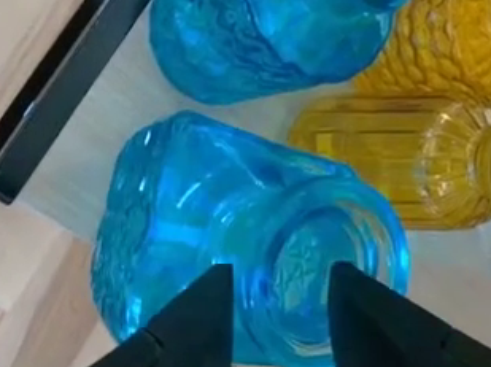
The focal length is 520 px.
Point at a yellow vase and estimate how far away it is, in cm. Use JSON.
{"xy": [456, 161], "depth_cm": 18.5}
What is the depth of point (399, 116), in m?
0.201
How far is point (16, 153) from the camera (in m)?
0.171
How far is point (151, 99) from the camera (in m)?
0.224
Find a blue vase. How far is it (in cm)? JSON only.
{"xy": [274, 8], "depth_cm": 15.4}
